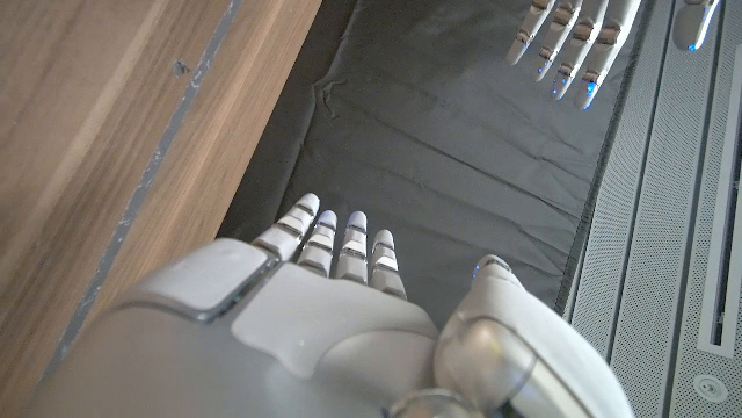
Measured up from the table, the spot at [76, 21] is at 0.000 m.
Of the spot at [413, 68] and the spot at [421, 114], the spot at [413, 68] is lower.
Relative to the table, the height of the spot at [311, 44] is 0.019 m.
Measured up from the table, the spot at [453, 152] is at 0.402 m.
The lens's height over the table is 0.168 m.
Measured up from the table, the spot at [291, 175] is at 0.081 m.
